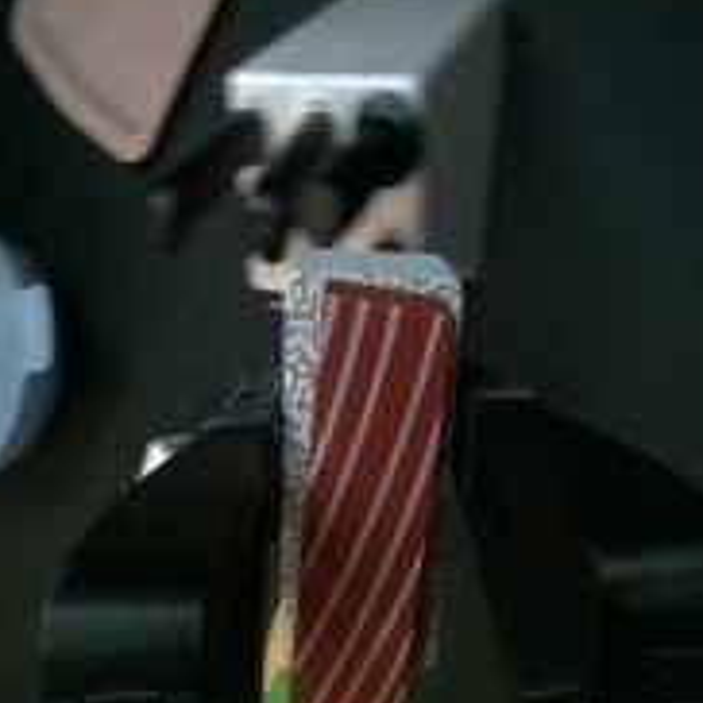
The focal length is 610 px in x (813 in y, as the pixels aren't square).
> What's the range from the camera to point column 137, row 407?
0.399 m
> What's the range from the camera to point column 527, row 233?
0.306 m
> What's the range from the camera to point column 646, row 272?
0.285 m
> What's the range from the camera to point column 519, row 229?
0.308 m
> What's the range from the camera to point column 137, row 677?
0.071 m
